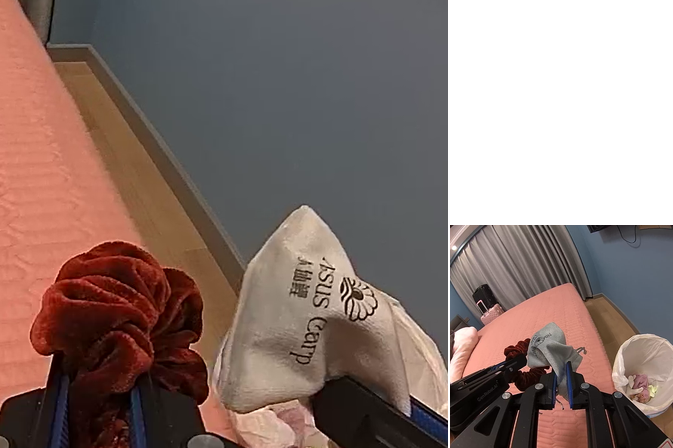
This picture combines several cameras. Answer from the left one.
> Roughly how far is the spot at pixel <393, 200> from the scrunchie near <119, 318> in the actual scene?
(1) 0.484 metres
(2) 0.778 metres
(2)
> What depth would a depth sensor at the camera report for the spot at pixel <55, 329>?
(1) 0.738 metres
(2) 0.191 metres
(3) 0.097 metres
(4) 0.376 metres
(3)
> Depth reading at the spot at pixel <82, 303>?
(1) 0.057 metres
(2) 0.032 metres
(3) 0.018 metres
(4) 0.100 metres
(4)
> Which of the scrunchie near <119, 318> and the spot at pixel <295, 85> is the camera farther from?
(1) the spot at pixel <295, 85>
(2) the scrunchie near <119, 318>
(1)
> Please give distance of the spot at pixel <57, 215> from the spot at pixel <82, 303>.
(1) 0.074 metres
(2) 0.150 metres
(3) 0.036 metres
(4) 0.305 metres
(4)
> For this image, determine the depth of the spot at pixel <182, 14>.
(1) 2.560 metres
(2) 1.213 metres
(2)
